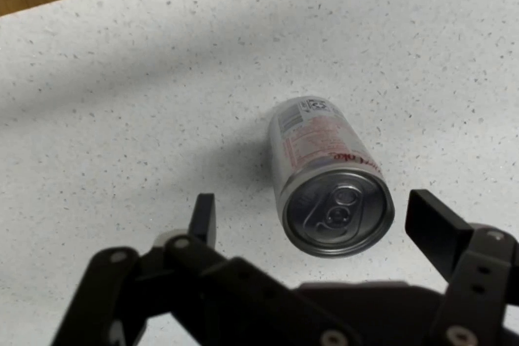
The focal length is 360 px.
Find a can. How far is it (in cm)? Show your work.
Location: (333, 199)
Edge pixels: (275, 196), (371, 156)
Size in pixels = √((371 − 275)² + (196 − 156)²) = 104 px
Real size ≈ 5.1 cm
Distance from the camera = focal length × real size / size in pixels = 360 × 5.1 / 104 = 17.7 cm
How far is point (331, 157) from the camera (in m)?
0.17
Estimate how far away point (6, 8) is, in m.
1.00
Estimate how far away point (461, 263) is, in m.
0.10
